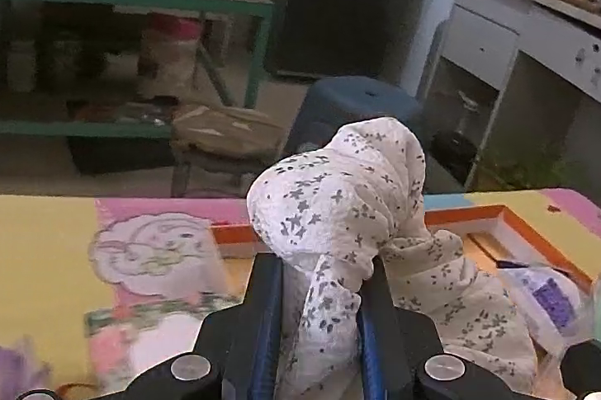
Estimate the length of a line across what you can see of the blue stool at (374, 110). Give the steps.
Actual span ≈ 32.3 cm
Edge pixels: (295, 117), (421, 106)
Span in the image = sqrt((421 - 295)^2 + (117 - 106)^2) = 126 px
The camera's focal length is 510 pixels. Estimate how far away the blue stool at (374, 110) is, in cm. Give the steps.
Depth = focal length * actual span / span in the image = 510 * 32.3 / 126 = 130.7 cm
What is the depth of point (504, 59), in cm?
136.5
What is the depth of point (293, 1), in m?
2.254
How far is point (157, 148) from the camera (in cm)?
151.0
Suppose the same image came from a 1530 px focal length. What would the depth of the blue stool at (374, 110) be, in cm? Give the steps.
Depth = focal length * actual span / span in the image = 1530 * 32.3 / 126 = 392.2 cm
